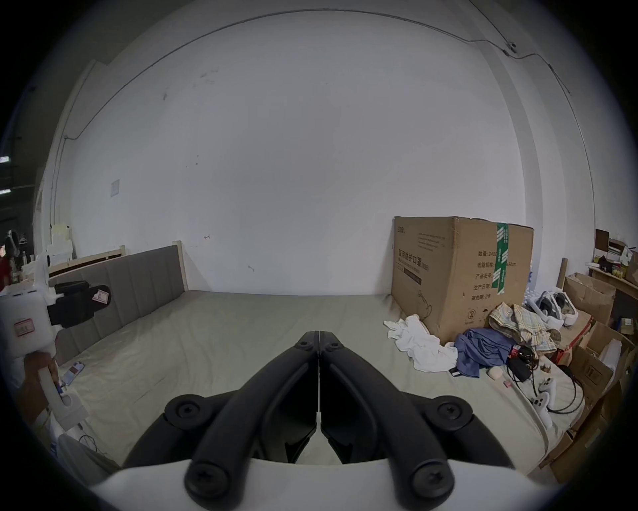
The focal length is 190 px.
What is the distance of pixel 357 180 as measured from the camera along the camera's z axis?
1.071 meters

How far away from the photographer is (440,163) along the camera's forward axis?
100.3 cm

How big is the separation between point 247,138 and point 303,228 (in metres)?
0.731

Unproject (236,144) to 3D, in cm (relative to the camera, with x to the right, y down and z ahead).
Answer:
(-55.8, -75.1, 105.8)

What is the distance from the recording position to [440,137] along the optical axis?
96.1 cm

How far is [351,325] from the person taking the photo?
815mm

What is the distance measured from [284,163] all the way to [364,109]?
0.640 m

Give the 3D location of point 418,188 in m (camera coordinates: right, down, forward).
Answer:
(0.639, -0.431, 1.053)

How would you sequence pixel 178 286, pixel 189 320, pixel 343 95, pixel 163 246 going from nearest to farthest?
pixel 189 320, pixel 343 95, pixel 178 286, pixel 163 246

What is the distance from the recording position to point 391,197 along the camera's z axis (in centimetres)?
107.9

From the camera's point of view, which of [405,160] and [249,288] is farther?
[249,288]

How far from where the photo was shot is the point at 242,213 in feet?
3.753

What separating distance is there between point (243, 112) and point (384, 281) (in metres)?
1.527

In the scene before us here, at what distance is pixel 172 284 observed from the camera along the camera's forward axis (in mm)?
1066

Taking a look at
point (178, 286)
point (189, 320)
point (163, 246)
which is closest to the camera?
point (189, 320)

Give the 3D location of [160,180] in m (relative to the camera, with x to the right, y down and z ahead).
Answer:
(-1.293, -0.621, 1.107)

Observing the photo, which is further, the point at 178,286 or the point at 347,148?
the point at 178,286

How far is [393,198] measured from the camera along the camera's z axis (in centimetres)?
107.8

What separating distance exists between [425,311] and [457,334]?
184 mm

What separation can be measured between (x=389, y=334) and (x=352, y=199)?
777 millimetres

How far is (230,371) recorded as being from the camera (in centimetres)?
49.9

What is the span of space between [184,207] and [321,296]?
1184 millimetres

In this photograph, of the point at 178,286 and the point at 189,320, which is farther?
the point at 178,286
